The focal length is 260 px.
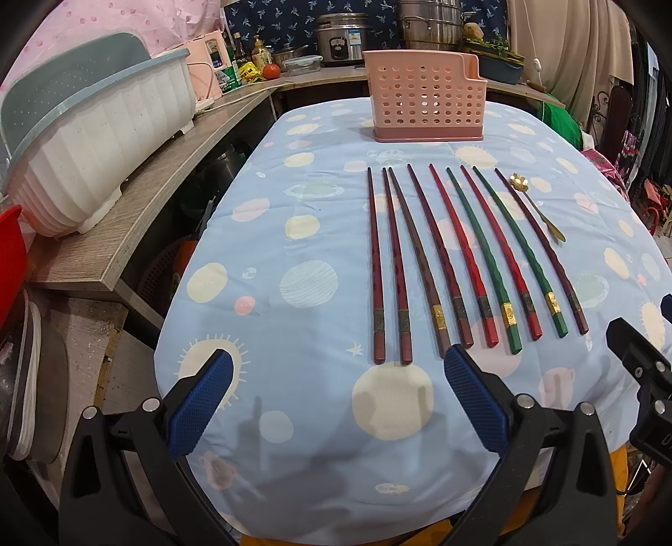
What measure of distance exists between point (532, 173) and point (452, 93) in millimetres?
165

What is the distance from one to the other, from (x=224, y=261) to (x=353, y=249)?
130 millimetres

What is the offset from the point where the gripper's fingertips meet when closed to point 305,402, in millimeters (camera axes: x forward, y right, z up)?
(23, -20, -51)

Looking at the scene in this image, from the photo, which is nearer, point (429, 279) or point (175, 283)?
point (429, 279)

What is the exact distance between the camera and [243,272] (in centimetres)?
23.2

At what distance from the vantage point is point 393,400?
0.481 feet

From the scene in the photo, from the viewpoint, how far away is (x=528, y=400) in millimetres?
61

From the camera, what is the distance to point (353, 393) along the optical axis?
154 mm

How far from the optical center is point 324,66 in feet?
2.805

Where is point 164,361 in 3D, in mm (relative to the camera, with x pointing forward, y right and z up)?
(184, -153, -79)

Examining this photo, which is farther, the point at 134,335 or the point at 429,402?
the point at 134,335

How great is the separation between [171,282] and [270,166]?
11.62 inches

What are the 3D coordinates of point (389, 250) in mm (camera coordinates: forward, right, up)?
(223, 46, 19)

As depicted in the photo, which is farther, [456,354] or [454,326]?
[454,326]

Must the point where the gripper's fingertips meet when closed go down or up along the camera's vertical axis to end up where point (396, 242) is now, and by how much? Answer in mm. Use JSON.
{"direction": "up", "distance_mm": 62}

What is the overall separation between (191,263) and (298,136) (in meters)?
0.302

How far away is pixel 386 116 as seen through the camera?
1.073 feet

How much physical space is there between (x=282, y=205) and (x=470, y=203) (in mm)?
212

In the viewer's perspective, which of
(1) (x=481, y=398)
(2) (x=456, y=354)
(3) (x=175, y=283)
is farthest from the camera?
(3) (x=175, y=283)

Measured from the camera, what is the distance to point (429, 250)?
21.7 centimetres

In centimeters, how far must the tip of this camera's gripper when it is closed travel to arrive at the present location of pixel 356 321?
5.7

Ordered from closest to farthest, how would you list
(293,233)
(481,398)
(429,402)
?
(481,398)
(429,402)
(293,233)

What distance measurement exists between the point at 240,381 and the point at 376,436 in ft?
0.336

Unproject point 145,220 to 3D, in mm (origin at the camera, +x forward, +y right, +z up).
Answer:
(222, -209, 57)

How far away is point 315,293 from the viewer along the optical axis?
0.207 meters

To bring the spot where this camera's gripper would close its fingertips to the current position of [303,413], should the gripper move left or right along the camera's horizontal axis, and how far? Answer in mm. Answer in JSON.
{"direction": "left", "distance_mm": 22}

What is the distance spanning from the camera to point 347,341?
17.7cm
